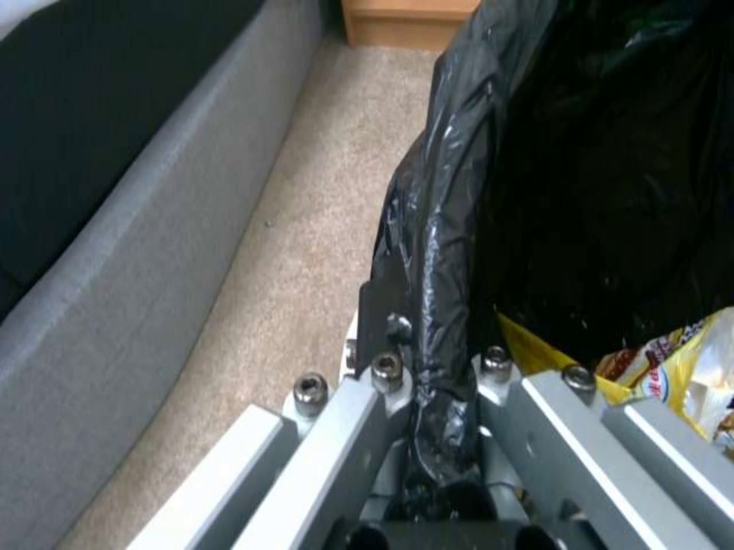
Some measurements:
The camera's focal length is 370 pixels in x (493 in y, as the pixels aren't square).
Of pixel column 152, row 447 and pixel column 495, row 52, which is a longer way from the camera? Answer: pixel column 152, row 447
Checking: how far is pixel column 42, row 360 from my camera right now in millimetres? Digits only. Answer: 346
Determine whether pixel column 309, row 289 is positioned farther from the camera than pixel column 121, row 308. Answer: Yes
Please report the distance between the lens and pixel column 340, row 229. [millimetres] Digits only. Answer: 587
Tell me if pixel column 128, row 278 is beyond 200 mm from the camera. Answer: Yes
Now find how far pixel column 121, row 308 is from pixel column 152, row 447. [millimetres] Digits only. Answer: 145
